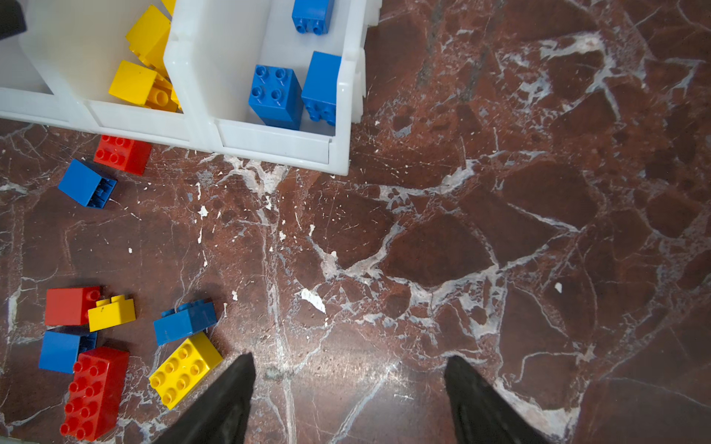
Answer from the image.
[INFO] the blue brick at pixel 86,183 left-right relation to gripper: left
[INFO] the red square brick at pixel 123,154 left-right relation to gripper: left
[INFO] gripper-frame vertical shift to the red square brick at pixel 123,154: up: 3.6 cm
[INFO] the blue brick at pixel 86,183 forward distance from tips along the approach axis: 17.4 cm
